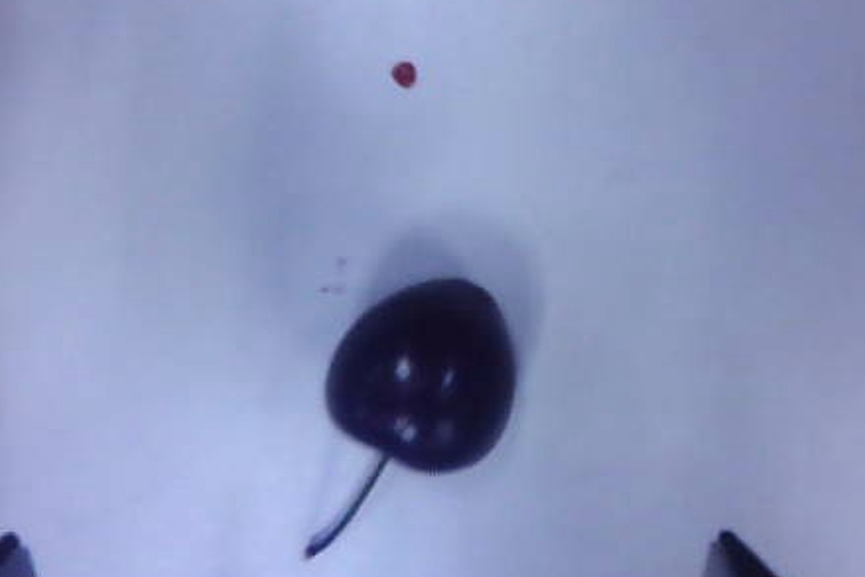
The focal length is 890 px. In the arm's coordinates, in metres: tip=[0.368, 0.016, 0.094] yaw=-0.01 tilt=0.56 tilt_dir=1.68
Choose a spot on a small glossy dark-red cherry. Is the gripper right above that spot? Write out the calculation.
Small glossy dark-red cherry: at (424, 375)
Going straight down, the gripper lands at: (418, 435)
Gap right in the picture ≈ 0.001 m
Gap up in the picture ≈ 0.010 m
Picture right, in the arm's axes = (cos(yaw), sin(yaw)) = (cos(-0.01), sin(-0.01)) = (1.000, -0.010)
Picture up, in the arm's axes = (-sin(yaw), cos(yaw)) = (0.010, 1.000)
Move = gap right · picture right + gap up · picture up = 0.001 · (1.000, -0.010) + 0.010 · (0.010, 1.000) = (0.001, 0.010) m
Target = tip + move = (0.368, 0.016) + (0.001, 0.010) = (0.369, 0.026) m
Distance to move = √(0.001² + 0.010²) = 0.010 m
Lined up (within 0.02 m)? 0.010 < 0.02, so yes
